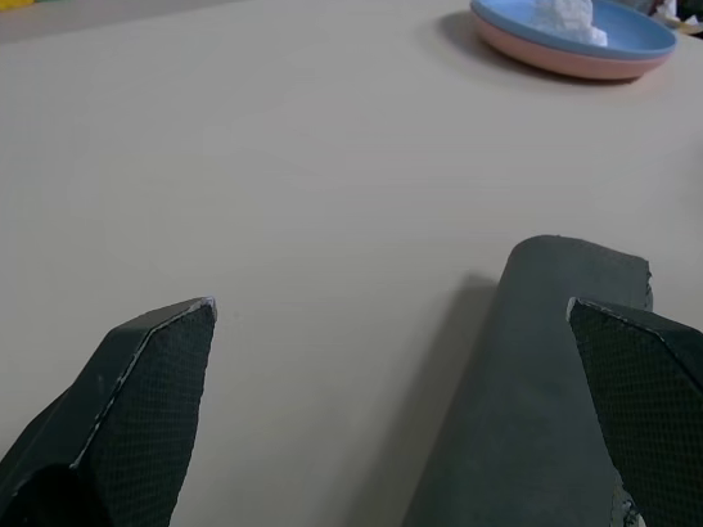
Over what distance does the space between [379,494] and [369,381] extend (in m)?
0.042

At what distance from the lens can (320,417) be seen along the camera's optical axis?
0.560 feet

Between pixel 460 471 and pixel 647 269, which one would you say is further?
pixel 647 269

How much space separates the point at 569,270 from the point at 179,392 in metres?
0.161

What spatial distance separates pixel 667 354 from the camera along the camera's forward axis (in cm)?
7.2

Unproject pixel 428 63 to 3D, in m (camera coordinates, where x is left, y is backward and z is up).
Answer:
(-0.064, -0.421, 0.166)

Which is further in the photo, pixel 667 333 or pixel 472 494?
pixel 472 494

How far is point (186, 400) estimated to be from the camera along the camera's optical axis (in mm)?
84

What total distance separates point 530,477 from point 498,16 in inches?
15.97

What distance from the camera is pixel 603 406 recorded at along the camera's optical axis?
3.50 inches

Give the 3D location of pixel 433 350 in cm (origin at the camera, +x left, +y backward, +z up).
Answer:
(-3.2, -20.0, -3.4)

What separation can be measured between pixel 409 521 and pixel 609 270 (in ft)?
0.411

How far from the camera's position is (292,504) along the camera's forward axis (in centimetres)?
14.5

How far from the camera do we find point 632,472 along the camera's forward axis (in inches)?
3.13

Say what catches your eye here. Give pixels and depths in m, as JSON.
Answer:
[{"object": "pink plate", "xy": [550, 63], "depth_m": 0.421}]

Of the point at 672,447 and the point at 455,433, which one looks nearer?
the point at 672,447

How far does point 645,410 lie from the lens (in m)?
0.076

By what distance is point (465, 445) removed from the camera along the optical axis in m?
0.139
